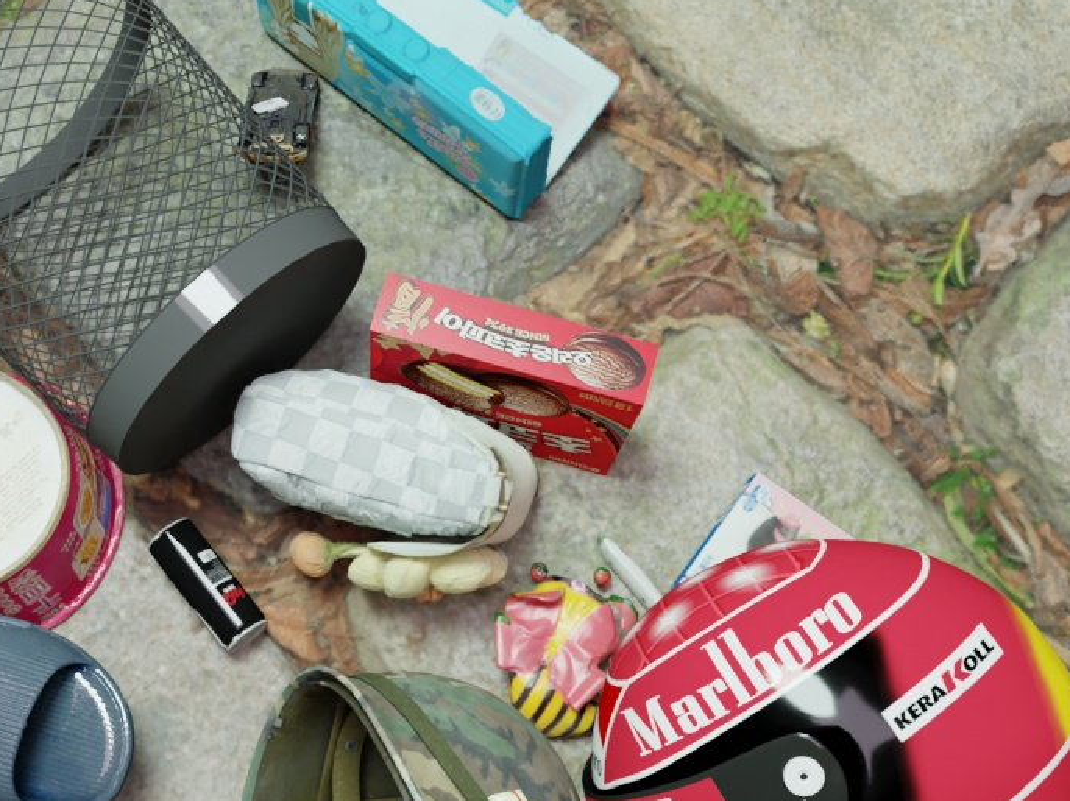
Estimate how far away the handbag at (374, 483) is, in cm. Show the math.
Edge pixels: (230, 439), (529, 516)
Physical size ≈ 17.9 cm
Size in pixels = √((529 − 230)² + (516 − 439)²) = 309 px
Focal length ≈ 1430 px
Depth = focal length × physical size / size in pixels = 1430 × 17.9 / 309 = 82.8 cm
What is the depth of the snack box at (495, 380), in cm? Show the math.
Edge pixels: (369, 334), (641, 411)
Physical size ≈ 16.4 cm
Size in pixels = √((641 − 369)² + (411 − 334)²) = 283 px
Depth = focal length × physical size / size in pixels = 1430 × 16.4 / 283 = 82.9 cm
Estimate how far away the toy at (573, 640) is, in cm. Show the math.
Edge pixels: (544, 566), (546, 735)
Physical size ≈ 9.9 cm
Size in pixels = √((546 − 544)² + (735 − 566)²) = 169 px
Depth = focal length × physical size / size in pixels = 1430 × 9.9 / 169 = 83.8 cm
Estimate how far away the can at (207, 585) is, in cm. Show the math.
Edge pixels: (163, 528), (249, 640)
Physical size ≈ 8.4 cm
Size in pixels = √((249 − 163)² + (640 − 528)²) = 141 px
Depth = focal length × physical size / size in pixels = 1430 × 8.4 / 141 = 85.2 cm
